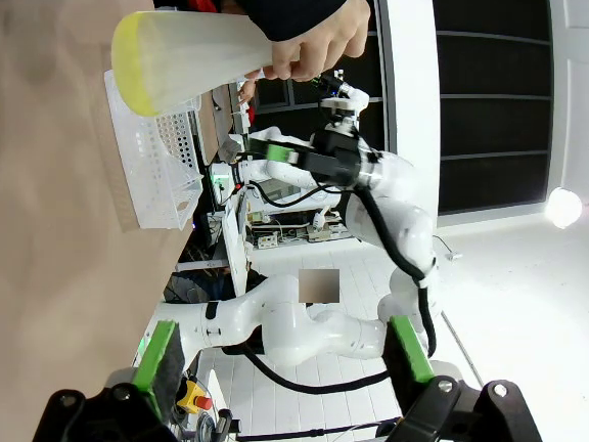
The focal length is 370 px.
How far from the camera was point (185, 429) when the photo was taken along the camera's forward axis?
0.918 metres

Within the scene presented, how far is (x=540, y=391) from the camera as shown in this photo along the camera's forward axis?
95.82 inches

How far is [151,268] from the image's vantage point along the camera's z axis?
2.012 ft

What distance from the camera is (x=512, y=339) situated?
302.7cm

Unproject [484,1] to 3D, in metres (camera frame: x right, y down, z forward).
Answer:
(2.497, -2.858, 3.790)

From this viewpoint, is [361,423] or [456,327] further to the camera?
[456,327]

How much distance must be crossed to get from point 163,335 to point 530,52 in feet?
18.858

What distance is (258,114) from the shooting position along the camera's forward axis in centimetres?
458.4

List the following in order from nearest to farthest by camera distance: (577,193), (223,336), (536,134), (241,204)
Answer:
1. (223,336)
2. (241,204)
3. (577,193)
4. (536,134)

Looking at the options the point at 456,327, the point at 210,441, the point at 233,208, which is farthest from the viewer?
the point at 456,327

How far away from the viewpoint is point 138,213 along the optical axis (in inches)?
22.51

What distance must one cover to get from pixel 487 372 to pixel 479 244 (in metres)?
2.188

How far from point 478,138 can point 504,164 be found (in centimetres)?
65.4

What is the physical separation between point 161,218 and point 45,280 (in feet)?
0.893

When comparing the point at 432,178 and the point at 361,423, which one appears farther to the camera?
the point at 432,178

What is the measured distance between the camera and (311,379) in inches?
117.30

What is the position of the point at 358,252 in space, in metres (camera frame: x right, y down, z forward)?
(0.828, 0.403, 4.739)

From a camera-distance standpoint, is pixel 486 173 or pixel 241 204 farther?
pixel 486 173

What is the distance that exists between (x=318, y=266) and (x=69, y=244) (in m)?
4.228

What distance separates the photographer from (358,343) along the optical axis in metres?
0.838

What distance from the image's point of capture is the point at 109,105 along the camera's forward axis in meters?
0.498

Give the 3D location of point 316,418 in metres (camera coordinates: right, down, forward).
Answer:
(0.178, 1.526, 2.581)

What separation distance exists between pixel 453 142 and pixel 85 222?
4.999 metres
